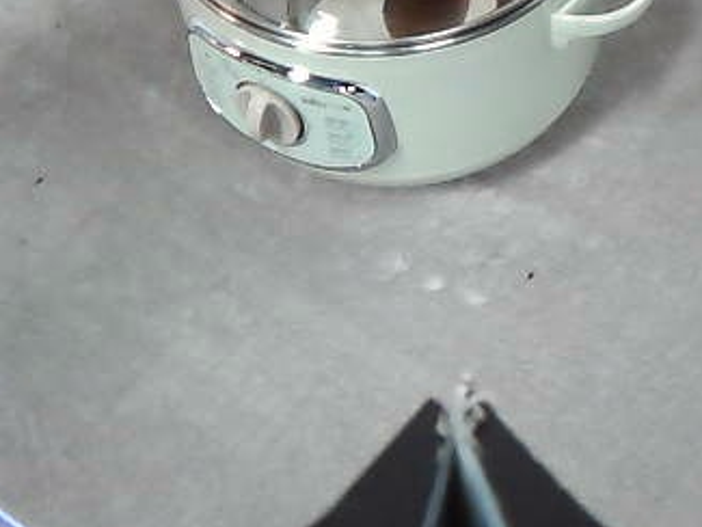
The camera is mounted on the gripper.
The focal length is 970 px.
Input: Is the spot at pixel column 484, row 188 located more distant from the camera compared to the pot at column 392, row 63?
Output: Yep
